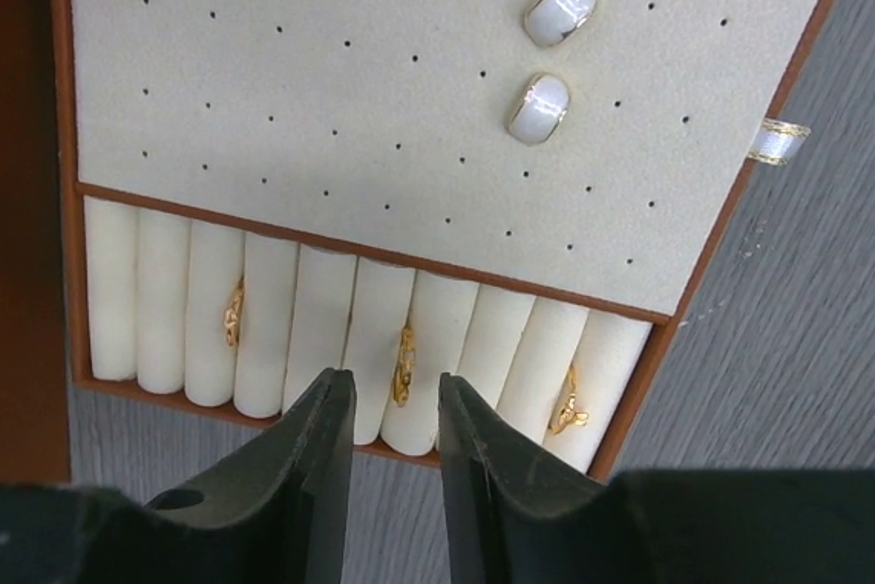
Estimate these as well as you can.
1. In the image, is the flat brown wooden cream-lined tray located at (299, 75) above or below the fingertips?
above
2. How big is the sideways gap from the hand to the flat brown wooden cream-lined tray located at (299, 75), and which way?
19 millimeters left
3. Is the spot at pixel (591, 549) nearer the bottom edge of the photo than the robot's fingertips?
yes
